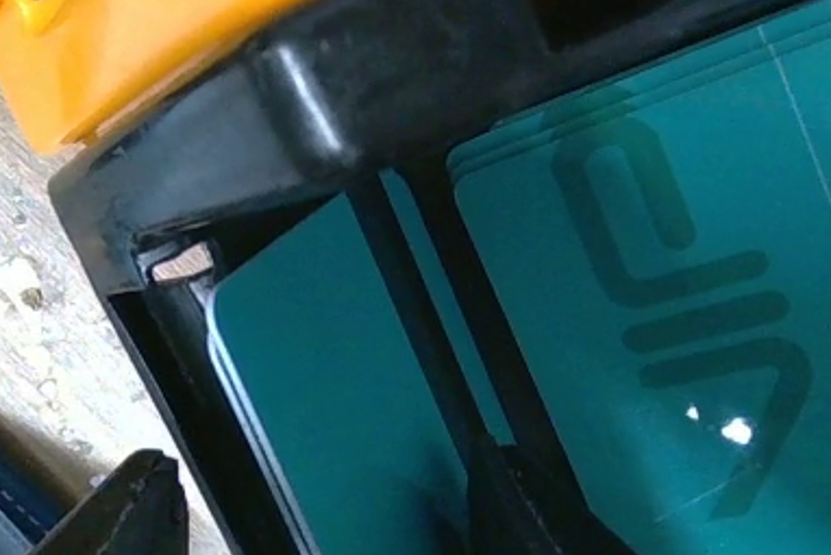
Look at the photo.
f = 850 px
Query: For the fingers to point straight at the teal credit card at column 747, row 242, how much horizontal and vertical travel is needed in meters? A rough figure will do.
Result: right: 0.05; up: 0.02
